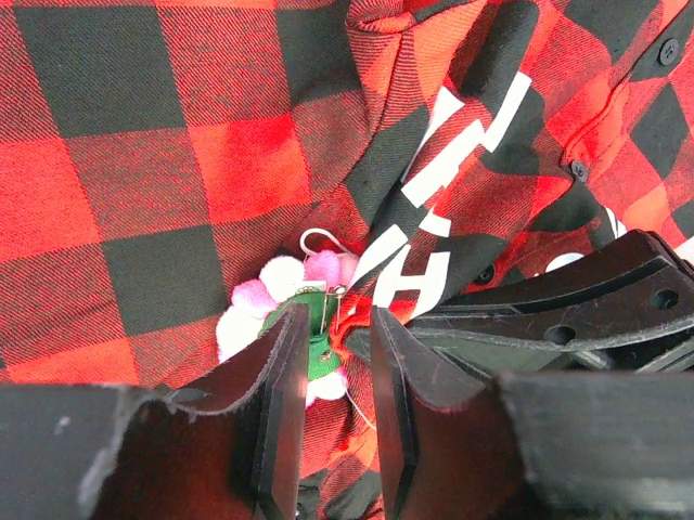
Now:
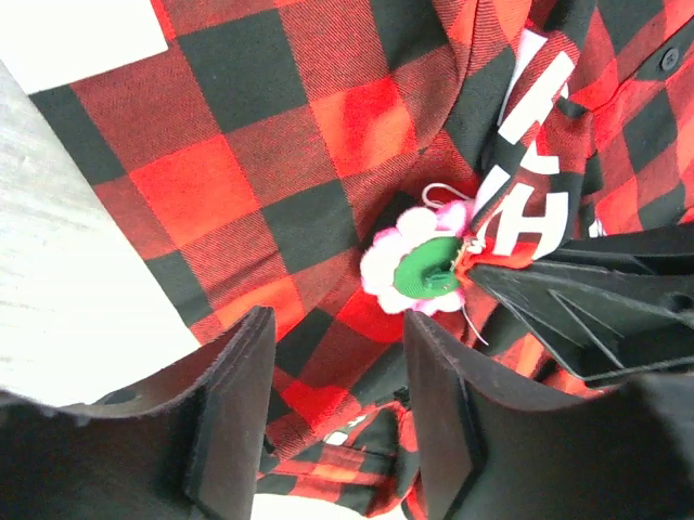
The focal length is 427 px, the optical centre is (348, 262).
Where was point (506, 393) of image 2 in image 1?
on the gripper
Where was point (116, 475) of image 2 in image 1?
on the gripper
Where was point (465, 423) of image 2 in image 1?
on the gripper
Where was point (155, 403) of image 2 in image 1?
on the gripper
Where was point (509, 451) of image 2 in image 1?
on the gripper
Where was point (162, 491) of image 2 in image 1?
on the gripper
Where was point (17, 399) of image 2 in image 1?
on the gripper
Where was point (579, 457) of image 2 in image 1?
on the gripper
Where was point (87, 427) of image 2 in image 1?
on the gripper
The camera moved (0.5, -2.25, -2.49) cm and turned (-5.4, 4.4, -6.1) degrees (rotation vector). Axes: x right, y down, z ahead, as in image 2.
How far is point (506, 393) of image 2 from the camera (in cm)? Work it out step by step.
Same point in image 1: it moves with the camera, so can't triangulate
Depth ≈ 7.2 cm
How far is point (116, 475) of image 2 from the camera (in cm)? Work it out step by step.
Same point in image 1: it moves with the camera, so can't triangulate
Depth ≈ 5.0 cm
